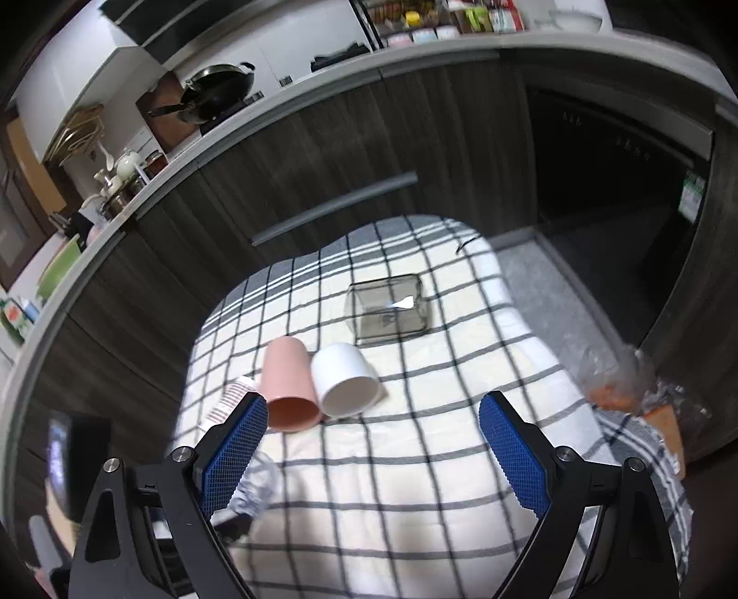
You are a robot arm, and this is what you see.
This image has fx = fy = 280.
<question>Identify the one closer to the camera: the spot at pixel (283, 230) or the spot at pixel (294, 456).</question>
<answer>The spot at pixel (294, 456)</answer>
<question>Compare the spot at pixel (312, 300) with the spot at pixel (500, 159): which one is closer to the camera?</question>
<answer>The spot at pixel (312, 300)</answer>
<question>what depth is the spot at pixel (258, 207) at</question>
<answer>80.3cm</answer>
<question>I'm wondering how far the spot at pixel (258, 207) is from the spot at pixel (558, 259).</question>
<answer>103.2cm</answer>
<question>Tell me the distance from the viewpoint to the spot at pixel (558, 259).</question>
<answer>83.3cm</answer>
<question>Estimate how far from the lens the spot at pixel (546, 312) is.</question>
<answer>81.4cm</answer>
